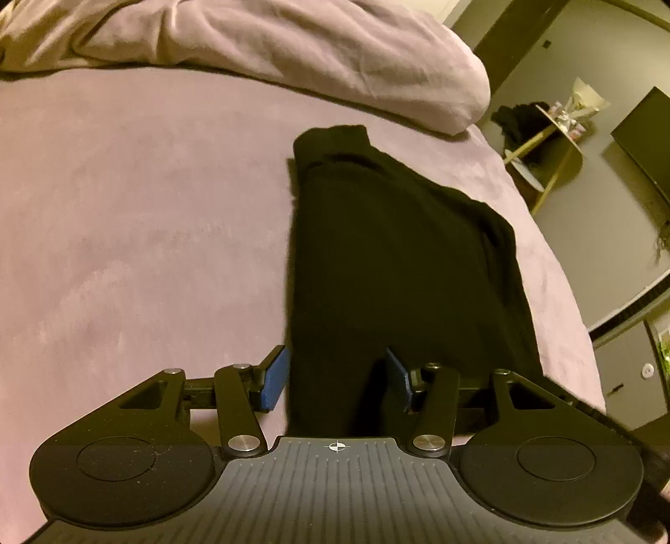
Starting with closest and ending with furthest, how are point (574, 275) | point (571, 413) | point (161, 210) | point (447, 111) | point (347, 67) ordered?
point (571, 413), point (161, 210), point (347, 67), point (447, 111), point (574, 275)

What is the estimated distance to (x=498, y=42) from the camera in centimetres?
226.8

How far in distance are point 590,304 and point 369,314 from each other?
185.5cm

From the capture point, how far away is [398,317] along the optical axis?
181 mm

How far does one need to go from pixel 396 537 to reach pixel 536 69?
10.181 ft

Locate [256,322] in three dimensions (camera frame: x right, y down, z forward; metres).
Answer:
(-0.047, 0.028, 0.181)

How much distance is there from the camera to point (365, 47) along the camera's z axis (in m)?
0.381

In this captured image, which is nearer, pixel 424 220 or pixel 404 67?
pixel 424 220

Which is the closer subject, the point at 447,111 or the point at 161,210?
the point at 161,210

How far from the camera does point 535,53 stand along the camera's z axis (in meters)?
1.823

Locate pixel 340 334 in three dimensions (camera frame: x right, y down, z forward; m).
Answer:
(0.003, 0.032, 0.167)

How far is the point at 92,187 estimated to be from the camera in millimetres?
177

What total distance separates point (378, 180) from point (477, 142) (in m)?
0.547

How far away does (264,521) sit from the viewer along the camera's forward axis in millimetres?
40

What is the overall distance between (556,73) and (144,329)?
292.5cm

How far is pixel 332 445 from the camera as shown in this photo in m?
0.063

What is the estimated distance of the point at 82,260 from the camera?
147 mm

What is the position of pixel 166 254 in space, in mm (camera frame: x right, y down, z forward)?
(-108, -13, 179)

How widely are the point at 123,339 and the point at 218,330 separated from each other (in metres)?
0.057

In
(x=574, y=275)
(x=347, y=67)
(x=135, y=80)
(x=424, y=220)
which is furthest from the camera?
(x=574, y=275)

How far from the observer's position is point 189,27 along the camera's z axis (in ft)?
0.943

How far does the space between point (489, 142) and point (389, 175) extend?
84.25 inches

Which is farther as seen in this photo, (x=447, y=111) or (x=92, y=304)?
(x=447, y=111)
